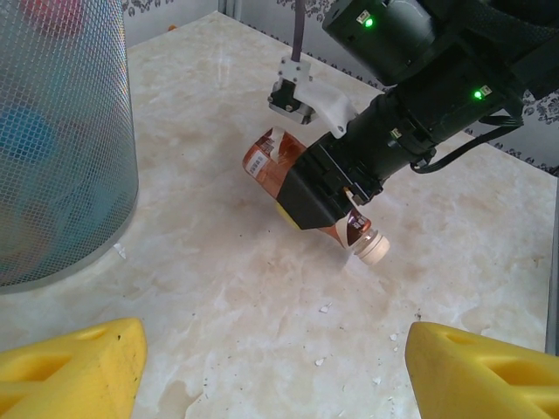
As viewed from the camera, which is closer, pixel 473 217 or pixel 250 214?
pixel 250 214

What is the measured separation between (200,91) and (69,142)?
33.5 cm

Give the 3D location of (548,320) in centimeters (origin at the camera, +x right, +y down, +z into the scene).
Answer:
(30.7, 12.1, 38.0)

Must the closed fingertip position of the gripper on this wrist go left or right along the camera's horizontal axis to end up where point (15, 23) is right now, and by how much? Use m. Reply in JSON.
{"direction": "left", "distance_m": 0.122}

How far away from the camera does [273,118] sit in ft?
1.706

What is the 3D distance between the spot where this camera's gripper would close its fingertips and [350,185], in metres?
0.189

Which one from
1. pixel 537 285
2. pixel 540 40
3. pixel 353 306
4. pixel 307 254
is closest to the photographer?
pixel 540 40

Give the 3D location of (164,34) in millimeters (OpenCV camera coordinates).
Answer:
(-198, -323, 619)

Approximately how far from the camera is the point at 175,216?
38.1 centimetres

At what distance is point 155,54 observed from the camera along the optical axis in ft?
1.878

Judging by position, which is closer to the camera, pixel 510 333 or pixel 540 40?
pixel 540 40

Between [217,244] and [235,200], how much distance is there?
66mm

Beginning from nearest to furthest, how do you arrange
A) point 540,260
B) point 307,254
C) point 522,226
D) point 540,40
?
point 540,40, point 307,254, point 540,260, point 522,226

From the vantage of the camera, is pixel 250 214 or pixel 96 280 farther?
pixel 250 214

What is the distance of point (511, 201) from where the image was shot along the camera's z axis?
49.6 centimetres

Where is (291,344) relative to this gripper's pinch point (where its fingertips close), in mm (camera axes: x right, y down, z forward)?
(15, 87, 222)

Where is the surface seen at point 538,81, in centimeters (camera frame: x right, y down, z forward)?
(14.5, -7.1, 18.6)

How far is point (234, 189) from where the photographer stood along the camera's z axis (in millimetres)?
419

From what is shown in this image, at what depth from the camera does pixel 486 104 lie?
210 millimetres

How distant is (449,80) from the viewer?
212 millimetres

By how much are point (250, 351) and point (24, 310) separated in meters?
0.199

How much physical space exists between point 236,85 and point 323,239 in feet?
1.016

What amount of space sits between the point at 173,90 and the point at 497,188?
1.673 ft

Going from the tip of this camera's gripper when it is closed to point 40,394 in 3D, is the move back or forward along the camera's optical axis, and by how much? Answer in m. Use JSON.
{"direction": "back", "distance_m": 0.037}

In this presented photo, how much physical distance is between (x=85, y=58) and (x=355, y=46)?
165 mm

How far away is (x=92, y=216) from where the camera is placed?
0.965 feet

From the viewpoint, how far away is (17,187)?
0.718 ft
